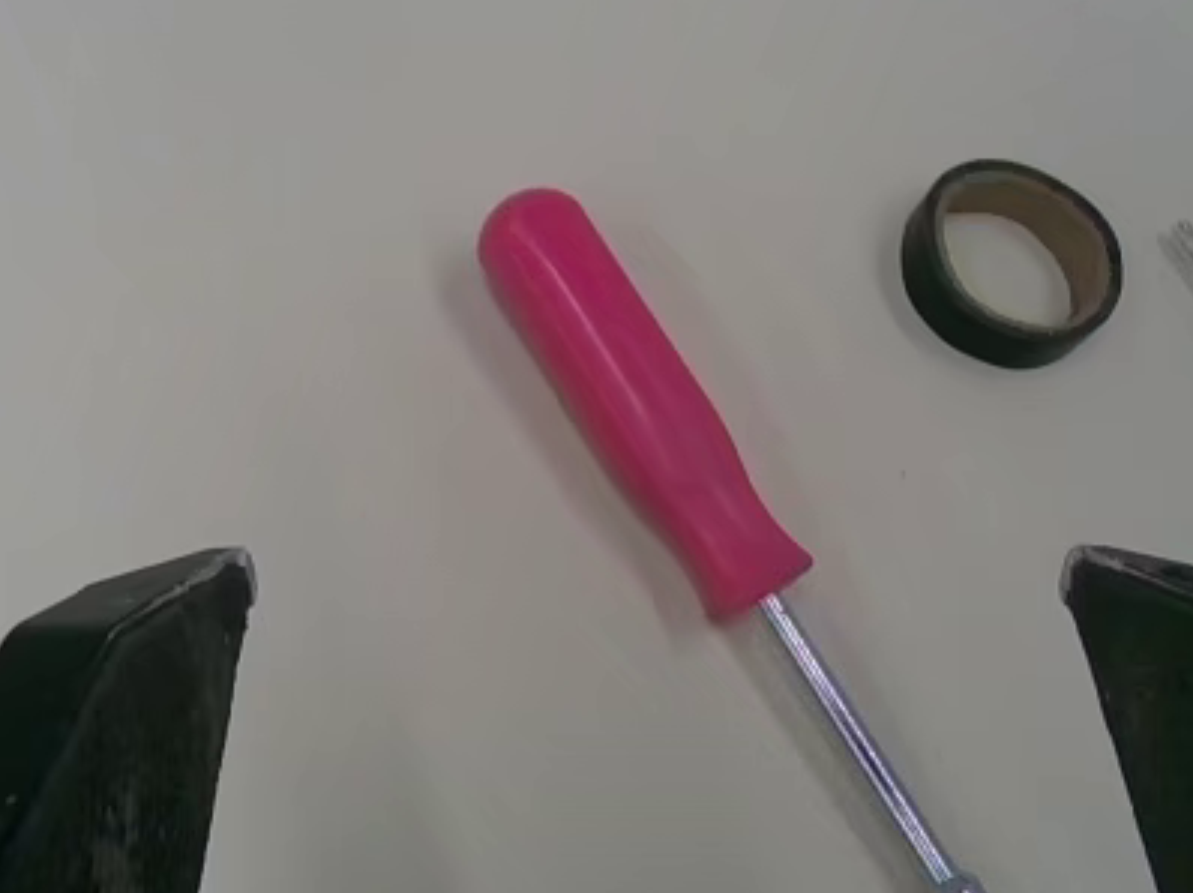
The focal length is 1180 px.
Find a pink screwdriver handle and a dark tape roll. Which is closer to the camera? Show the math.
Pink screwdriver handle: at (639, 409), depth ~ 20.3 cm
Dark tape roll: at (981, 187), depth ~ 24.4 cm
Depths: 20.3 < 24.4
Answer: pink screwdriver handle
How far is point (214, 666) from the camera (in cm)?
9.3
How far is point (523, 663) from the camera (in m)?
0.21
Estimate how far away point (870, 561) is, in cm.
22.1
